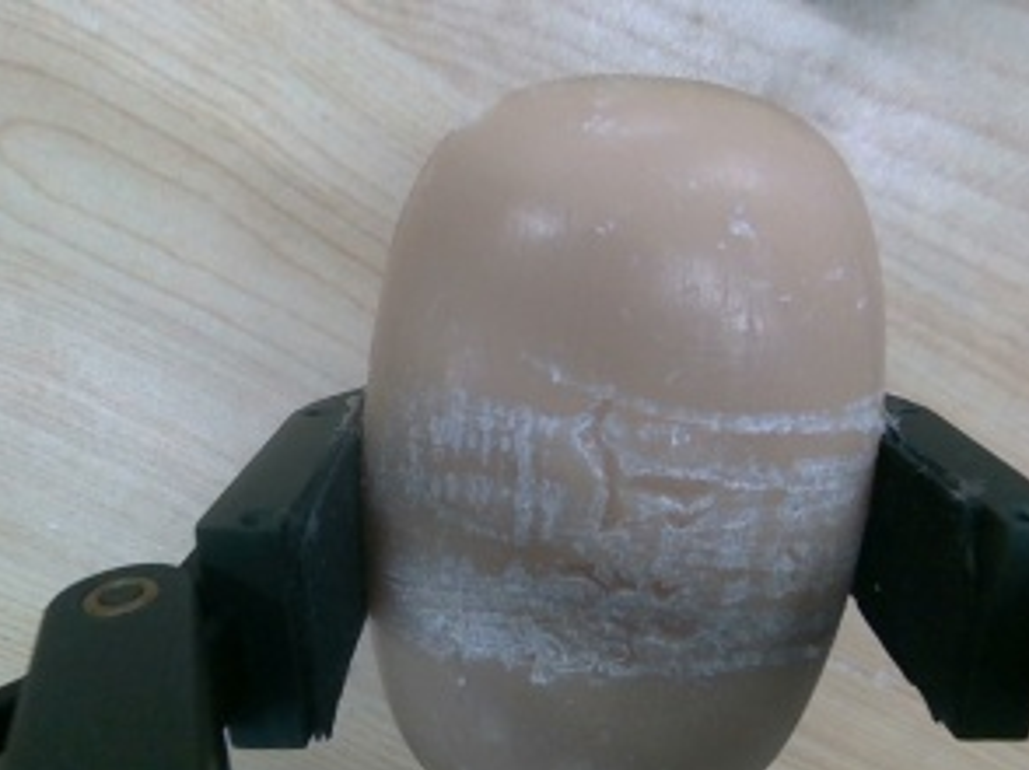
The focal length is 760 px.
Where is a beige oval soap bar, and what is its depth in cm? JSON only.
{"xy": [621, 421], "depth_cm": 7.1}
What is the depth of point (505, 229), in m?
0.07
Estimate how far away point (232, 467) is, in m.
0.15
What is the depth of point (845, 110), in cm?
13.1
